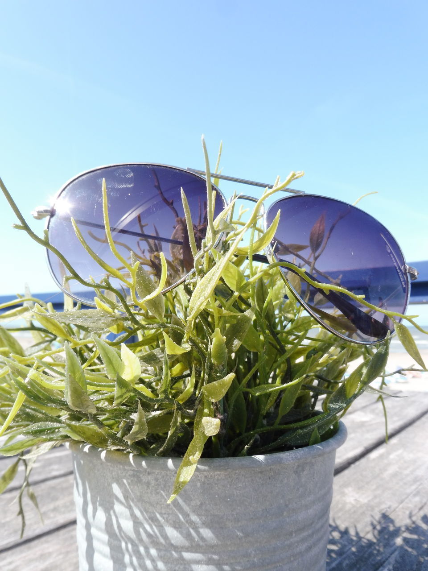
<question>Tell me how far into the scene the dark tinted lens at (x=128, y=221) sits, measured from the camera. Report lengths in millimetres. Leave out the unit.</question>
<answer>211</answer>
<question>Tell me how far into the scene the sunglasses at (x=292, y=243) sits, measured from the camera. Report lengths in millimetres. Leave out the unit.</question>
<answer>221</answer>
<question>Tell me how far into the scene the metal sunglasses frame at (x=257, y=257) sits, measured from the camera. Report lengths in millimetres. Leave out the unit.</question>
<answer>215</answer>
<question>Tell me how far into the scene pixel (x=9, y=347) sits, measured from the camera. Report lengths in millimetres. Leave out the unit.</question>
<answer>202</answer>
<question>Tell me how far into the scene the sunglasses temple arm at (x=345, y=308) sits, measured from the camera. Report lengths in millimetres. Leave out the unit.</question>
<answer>210</answer>
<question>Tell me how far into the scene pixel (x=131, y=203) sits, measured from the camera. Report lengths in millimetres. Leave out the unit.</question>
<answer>217</answer>
